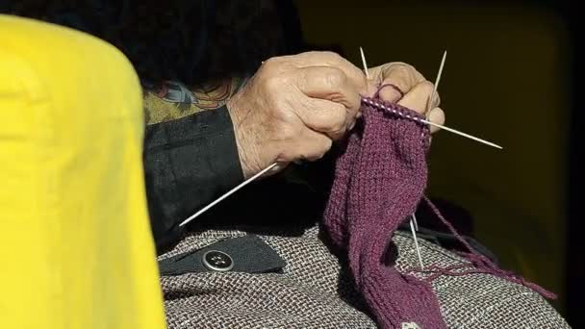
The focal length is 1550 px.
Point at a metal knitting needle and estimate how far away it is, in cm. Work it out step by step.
Location: (412, 218)
Edge pixels: (360, 47), (421, 268)
Span in the image = √((421 - 360)² + (268 - 47)²) = 229 px
True span ≈ 18.5 cm
Depth = focal length × true span / span in the image = 1550 × 18.5 / 229 = 125.2 cm
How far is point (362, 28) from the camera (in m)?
1.627
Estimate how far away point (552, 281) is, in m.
1.625
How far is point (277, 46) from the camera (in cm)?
136.3
